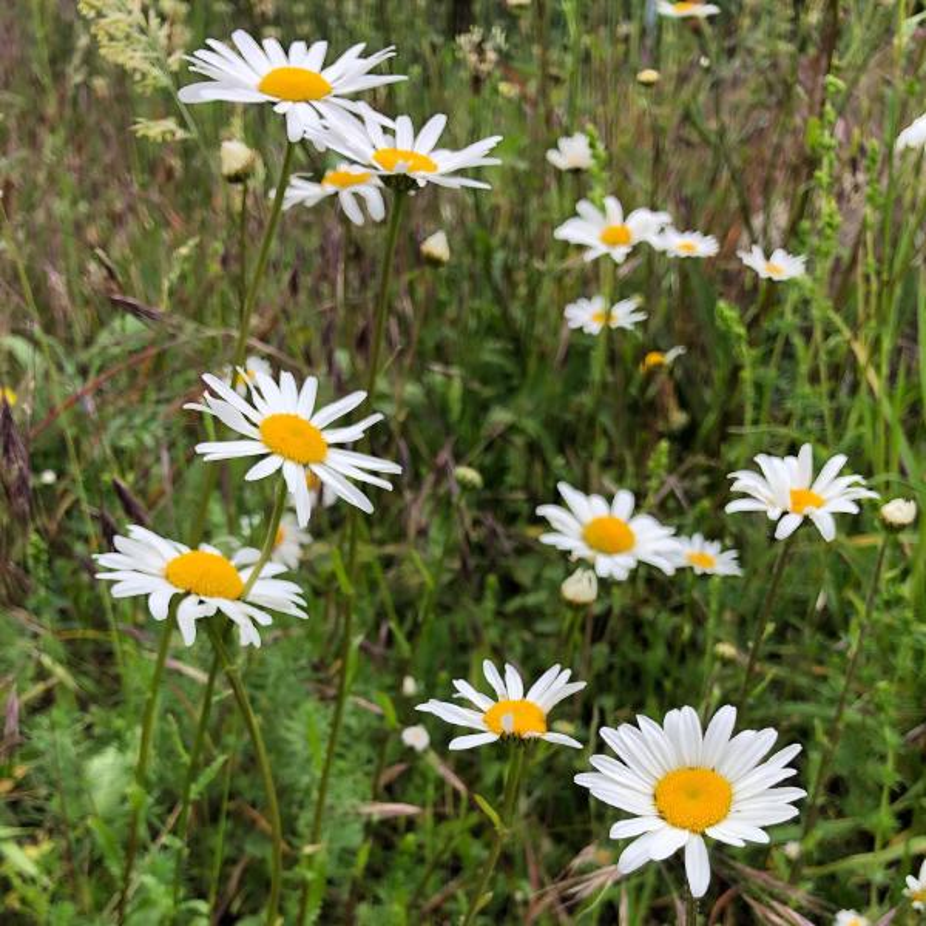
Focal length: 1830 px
how wide the large daisy bloom at (692, 787) is? I need it in cm. Round it. Tell me briefly. -> Approximately 4 cm.
Work out how long the small white daisy at (286, 79) is. I need it in cm. Round it. Tell me briefly. -> I'd guess 5 cm.
Now find how far the small white daisy at (286, 79) is from the large daisy bloom at (692, 787). I need it in cm. Round it. Tell me briefly. -> It's about 18 cm.
If I'm looking through this camera, how far away is the yellow pollen disc at (693, 798)? I need it in cm. Round it. Tell me briefly. -> About 36 cm from the camera.
3 cm wide hole, the yellow pollen disc at (693, 798) pass or not
True or false? -> true
